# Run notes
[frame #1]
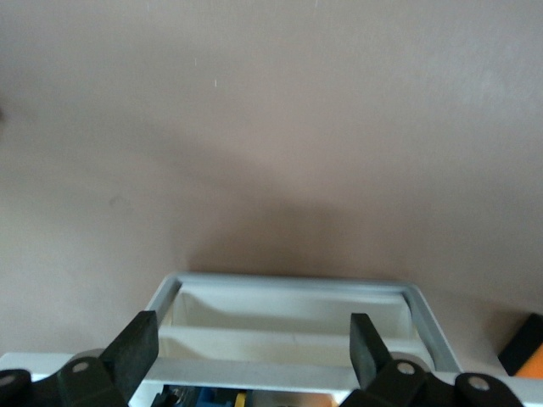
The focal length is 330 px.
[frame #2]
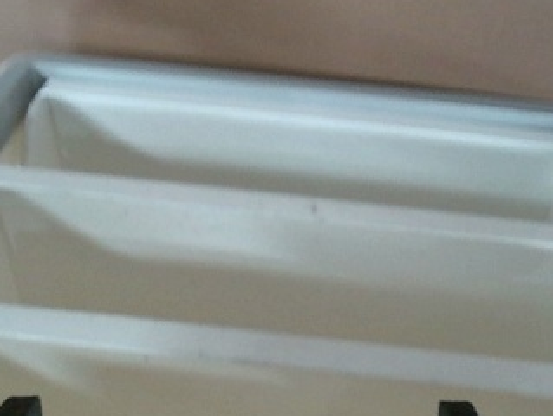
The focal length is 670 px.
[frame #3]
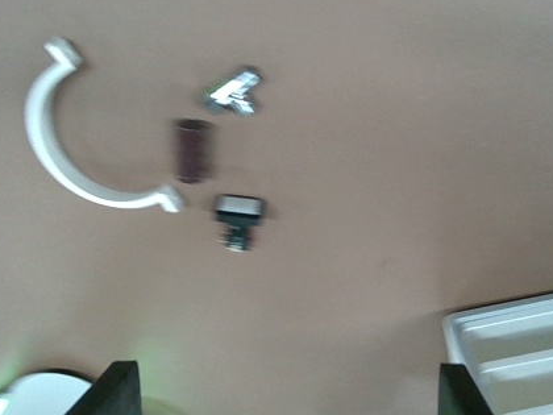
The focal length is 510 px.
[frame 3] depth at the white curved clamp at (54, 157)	55 cm
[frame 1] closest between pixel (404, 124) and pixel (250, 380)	Pixel (250, 380)
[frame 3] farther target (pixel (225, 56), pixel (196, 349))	Pixel (196, 349)
